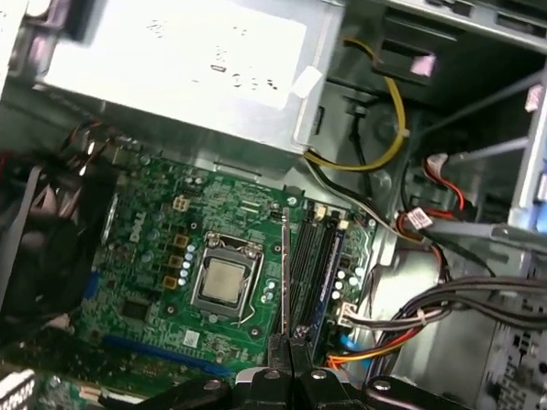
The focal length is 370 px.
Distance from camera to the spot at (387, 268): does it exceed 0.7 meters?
nope
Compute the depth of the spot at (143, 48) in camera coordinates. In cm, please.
Somewhere near 17.4 centimeters.
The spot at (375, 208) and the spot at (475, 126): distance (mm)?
It's about 101 millimeters.
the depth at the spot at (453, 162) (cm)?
Depth: 26.0 centimeters.
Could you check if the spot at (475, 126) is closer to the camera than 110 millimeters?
nope
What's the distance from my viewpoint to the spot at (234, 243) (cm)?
Estimated at 31.2 centimeters.
